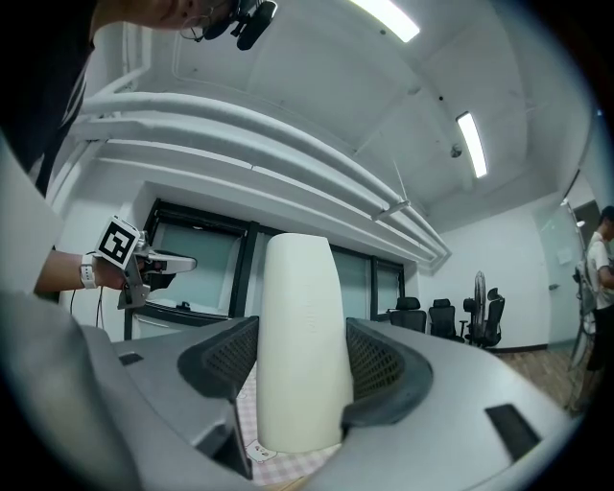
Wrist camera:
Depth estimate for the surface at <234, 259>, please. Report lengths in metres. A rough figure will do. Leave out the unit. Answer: 1.19
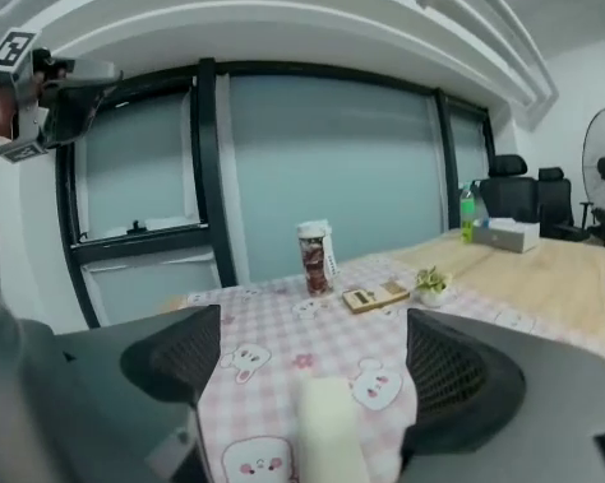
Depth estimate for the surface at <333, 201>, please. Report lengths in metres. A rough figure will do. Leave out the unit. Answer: 1.08
